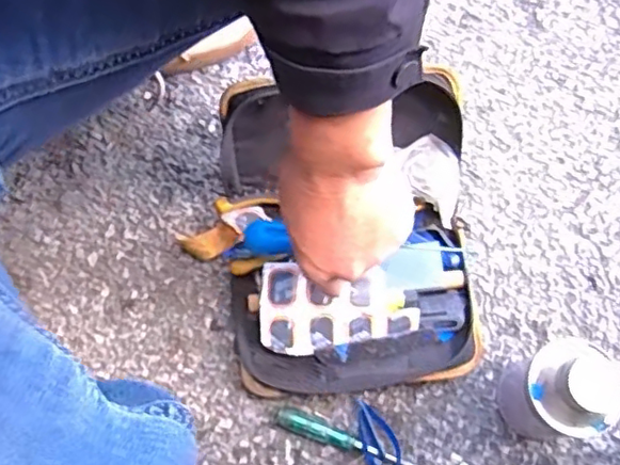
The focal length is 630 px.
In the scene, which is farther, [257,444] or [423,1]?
[257,444]

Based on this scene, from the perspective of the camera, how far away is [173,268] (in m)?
0.560

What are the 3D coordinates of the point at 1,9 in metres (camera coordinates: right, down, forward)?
(-0.161, -0.117, 0.340)

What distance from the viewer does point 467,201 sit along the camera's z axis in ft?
1.887

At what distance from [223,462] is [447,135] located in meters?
0.319

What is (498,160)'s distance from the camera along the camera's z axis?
1.936 ft

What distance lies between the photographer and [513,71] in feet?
2.039

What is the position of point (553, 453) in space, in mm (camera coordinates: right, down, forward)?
(195, 177, 497)

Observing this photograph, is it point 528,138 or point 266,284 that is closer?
point 266,284

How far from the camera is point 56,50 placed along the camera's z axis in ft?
1.164

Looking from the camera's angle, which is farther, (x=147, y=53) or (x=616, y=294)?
(x=616, y=294)

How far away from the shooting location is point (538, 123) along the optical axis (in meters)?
0.600

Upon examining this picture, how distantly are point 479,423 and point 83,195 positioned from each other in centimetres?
40.1

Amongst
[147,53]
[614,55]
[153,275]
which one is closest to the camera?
[147,53]

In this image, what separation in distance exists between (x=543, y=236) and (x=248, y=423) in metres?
0.305

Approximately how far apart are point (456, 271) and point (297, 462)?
0.200 metres

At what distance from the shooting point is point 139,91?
24.33 inches

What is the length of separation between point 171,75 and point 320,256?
0.313 meters

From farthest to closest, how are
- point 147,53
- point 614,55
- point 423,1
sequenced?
point 614,55 > point 147,53 > point 423,1

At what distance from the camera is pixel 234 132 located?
1.729 feet

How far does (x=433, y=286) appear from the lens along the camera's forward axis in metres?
0.514

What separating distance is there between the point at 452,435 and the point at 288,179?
268 mm

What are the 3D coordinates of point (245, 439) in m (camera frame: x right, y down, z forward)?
(-0.051, 0.166, 0.509)
